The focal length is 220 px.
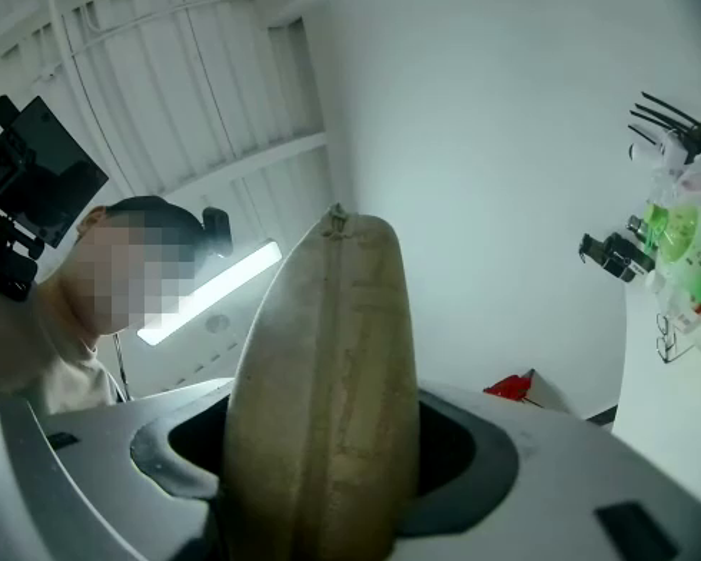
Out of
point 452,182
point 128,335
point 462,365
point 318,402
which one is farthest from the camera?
point 462,365

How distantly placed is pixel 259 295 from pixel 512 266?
210.0 cm

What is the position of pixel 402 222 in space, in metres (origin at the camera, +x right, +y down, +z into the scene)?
(0.378, -0.410, 1.517)

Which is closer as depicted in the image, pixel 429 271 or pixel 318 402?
pixel 318 402

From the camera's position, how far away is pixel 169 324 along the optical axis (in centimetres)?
116.3

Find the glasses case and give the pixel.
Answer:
[319, 417]

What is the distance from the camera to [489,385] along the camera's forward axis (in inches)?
66.98

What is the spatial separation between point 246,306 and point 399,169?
1855 millimetres

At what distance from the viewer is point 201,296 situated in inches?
49.73

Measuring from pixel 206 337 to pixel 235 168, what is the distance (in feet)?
5.383

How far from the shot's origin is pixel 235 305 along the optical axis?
193.2 centimetres

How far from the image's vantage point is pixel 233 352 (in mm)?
2147

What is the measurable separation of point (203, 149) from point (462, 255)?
1.831 metres

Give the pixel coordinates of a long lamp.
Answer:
(206, 288)

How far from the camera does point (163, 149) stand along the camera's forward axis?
925mm

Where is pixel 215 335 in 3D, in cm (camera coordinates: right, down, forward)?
(-137.6, 58.5, 192.5)

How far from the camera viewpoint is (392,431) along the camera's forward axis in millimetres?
68

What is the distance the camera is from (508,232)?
0.991m
